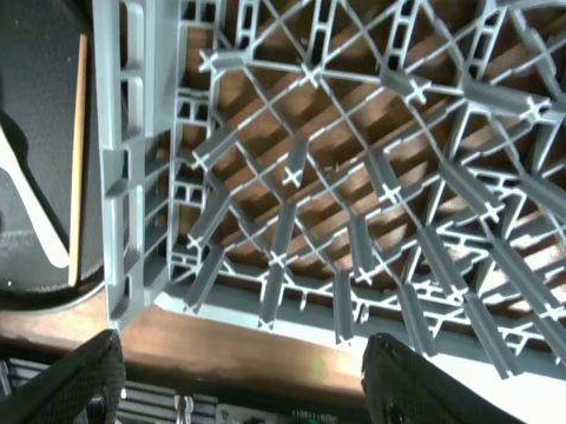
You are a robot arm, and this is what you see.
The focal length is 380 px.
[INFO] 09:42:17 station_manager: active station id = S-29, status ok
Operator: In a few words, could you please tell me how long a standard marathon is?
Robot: About 42.2 kilometres
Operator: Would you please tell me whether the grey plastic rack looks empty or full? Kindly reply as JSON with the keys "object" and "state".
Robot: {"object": "grey plastic rack", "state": "empty"}
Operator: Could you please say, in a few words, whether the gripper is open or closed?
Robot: The gripper is open.
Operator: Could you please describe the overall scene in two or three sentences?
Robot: A pale grey plastic rack with a lattice base and rows of prongs takes up most of the view, resting on a brown surface. To its left is a dark area with a thin wooden stick and a white utensil-like handle. Two dark gripper fingers show at the bottom edge.
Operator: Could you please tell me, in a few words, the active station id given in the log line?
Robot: S-29
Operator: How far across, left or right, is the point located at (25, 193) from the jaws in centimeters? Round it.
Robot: 21 centimetres left
